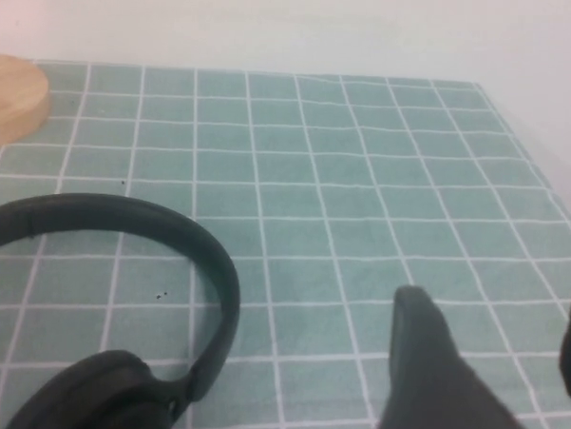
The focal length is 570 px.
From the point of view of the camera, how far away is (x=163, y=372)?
1.067ft

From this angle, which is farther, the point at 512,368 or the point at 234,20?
the point at 234,20

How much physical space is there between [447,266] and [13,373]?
0.29 meters

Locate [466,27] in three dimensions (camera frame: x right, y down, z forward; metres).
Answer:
(0.190, -0.196, 0.609)

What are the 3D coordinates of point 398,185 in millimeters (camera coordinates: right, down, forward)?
(96, -25, 490)

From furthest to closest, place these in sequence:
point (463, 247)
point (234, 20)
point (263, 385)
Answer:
point (234, 20)
point (463, 247)
point (263, 385)

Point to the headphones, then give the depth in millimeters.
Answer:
(90,401), 237 millimeters

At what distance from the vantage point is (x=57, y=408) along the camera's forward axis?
233 millimetres

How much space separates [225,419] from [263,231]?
15.3 centimetres

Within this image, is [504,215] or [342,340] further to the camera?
[504,215]

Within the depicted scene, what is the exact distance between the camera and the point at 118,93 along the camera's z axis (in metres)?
0.54

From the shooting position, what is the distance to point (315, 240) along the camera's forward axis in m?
0.42

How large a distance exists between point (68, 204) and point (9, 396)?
13.7cm

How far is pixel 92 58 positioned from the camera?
579 millimetres

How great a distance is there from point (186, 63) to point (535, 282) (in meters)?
0.39

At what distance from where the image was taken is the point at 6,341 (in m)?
0.33

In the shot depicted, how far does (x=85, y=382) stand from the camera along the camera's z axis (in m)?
0.24

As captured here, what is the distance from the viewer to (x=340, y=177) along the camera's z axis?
1.601 feet
